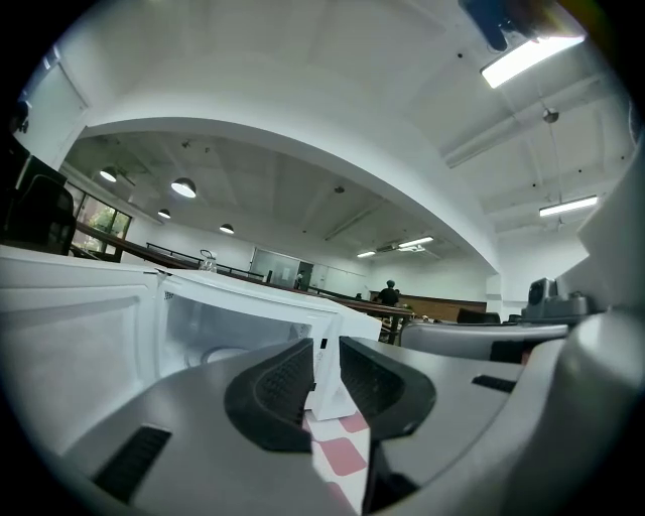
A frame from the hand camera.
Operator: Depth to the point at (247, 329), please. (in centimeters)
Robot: 45.6 centimeters
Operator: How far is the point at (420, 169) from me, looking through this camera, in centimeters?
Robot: 158.9 centimeters
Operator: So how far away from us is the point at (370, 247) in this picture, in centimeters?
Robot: 559.7 centimeters
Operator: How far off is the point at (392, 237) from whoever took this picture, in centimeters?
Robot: 496.0 centimeters
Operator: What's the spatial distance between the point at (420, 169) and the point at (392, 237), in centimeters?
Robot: 356.8 centimeters
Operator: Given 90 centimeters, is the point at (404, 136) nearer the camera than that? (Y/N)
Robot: N
